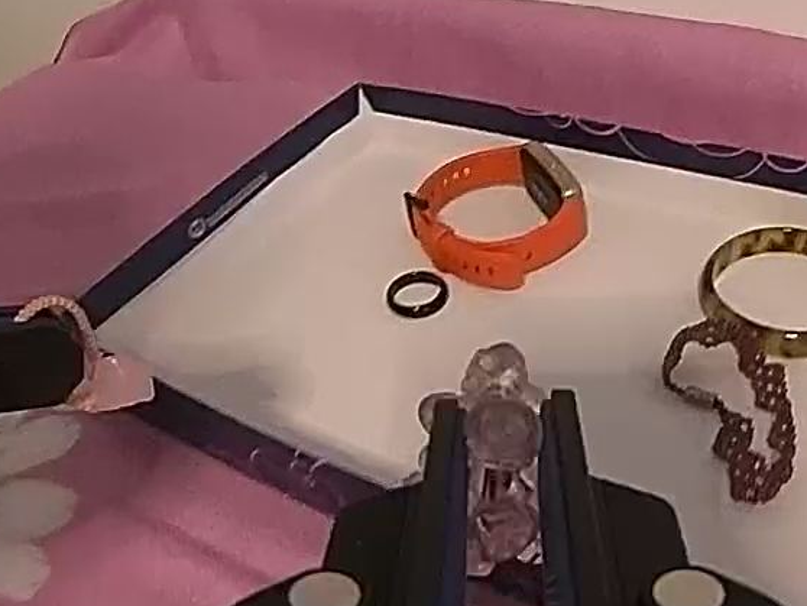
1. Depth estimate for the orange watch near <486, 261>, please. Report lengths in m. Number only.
0.315
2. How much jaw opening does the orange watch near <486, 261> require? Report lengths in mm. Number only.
63
